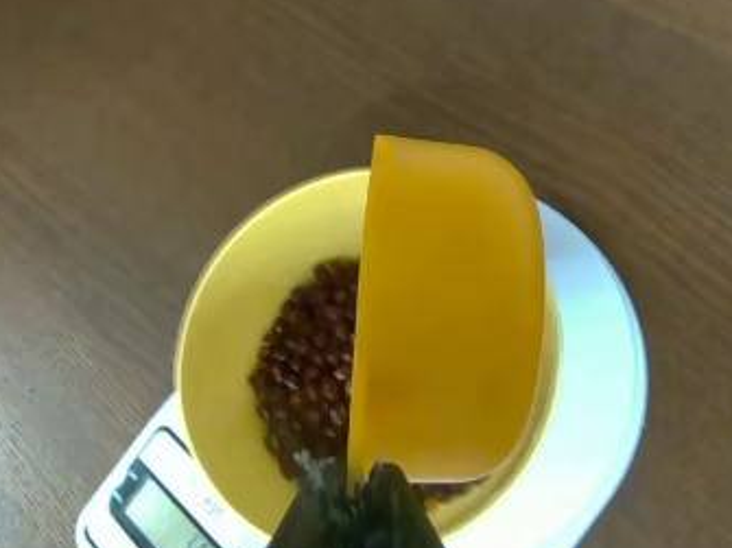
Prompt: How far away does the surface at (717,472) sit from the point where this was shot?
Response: 257 mm.

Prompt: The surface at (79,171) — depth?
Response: 373 mm.

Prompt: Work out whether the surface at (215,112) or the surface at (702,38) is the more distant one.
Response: The surface at (215,112).

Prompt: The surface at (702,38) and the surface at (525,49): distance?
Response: 78 mm.

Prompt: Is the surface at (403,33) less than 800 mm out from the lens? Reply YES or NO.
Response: YES.

